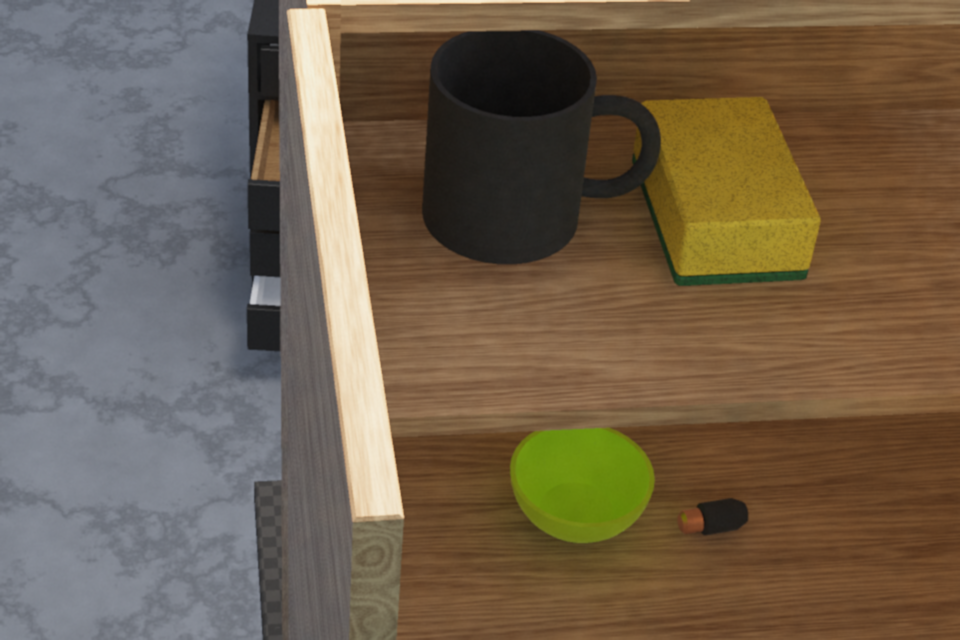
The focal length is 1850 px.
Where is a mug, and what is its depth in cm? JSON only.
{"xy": [517, 162], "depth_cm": 89.3}
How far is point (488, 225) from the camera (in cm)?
91.9
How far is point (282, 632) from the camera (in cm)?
130.0
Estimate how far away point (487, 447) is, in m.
1.15
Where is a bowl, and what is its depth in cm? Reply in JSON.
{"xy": [581, 482], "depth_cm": 112.5}
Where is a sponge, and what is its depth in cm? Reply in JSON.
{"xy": [727, 194], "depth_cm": 92.5}
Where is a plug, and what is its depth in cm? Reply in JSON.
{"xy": [714, 517], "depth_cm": 109.3}
